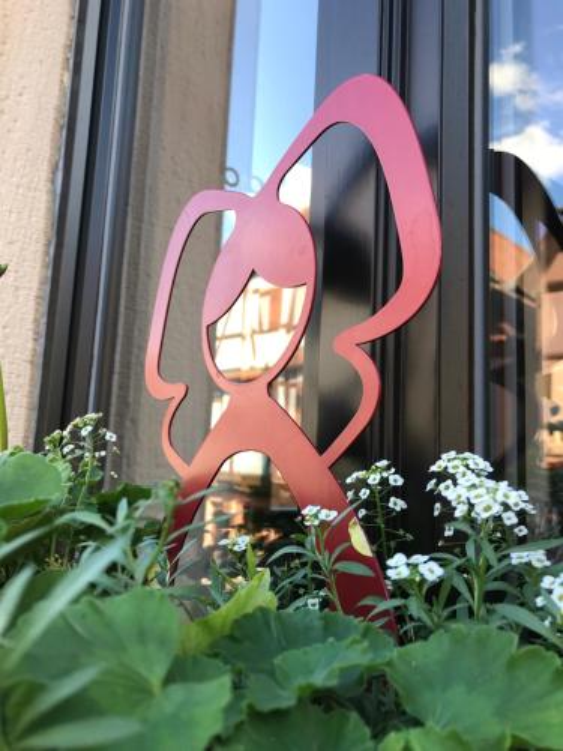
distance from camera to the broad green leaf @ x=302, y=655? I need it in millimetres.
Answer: roughly 354 millimetres
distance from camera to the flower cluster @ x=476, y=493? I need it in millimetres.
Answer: roughly 445 millimetres
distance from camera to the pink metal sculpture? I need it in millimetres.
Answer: roughly 569 millimetres
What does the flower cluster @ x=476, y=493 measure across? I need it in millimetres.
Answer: roughly 35 millimetres
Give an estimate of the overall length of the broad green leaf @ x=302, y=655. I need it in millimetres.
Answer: roughly 59 millimetres
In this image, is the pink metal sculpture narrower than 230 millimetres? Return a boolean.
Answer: true
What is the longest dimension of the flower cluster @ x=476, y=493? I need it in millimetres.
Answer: roughly 50 millimetres
